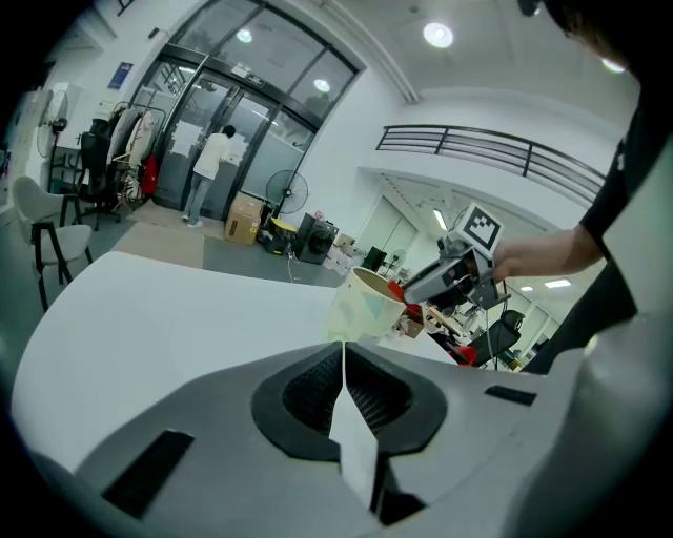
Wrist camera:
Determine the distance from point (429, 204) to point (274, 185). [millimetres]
approximately 3693 millimetres
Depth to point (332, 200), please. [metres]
approximately 3.586 metres
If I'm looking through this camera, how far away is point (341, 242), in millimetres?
approximately 4347 millimetres
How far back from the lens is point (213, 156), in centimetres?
approximately 159.1 centimetres
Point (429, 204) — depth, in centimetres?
approximately 362.3 centimetres
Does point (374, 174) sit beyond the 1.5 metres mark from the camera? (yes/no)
yes
